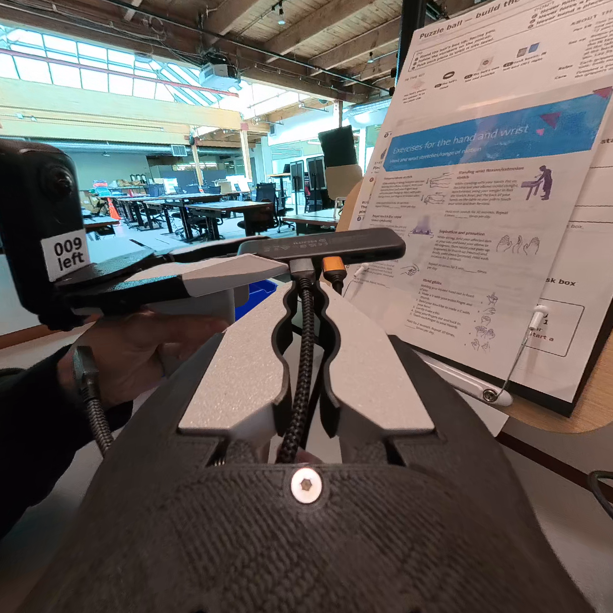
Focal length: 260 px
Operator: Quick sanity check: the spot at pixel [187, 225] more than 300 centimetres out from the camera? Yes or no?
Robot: Yes.
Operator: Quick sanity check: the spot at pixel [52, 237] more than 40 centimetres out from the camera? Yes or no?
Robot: No.
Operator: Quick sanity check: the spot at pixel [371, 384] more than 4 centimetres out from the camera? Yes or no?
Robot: Yes.
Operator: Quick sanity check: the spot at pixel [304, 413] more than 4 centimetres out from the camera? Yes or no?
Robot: Yes.
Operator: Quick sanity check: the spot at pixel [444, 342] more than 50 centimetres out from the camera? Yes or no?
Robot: No.
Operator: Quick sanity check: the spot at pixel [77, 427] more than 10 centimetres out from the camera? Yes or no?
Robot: Yes.
